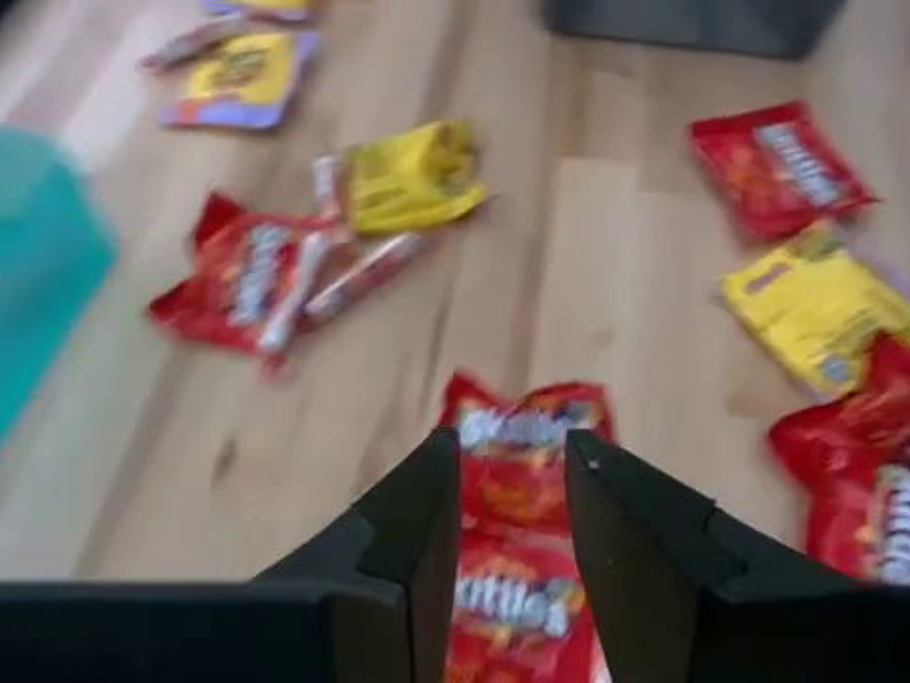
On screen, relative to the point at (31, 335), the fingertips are lower.
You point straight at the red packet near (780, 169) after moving 15.8 centimetres to the right and 3.4 centimetres up.
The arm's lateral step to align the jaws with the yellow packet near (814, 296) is 15.0 centimetres to the right.
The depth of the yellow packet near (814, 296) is 27.5 centimetres.
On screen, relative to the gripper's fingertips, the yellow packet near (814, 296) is higher.
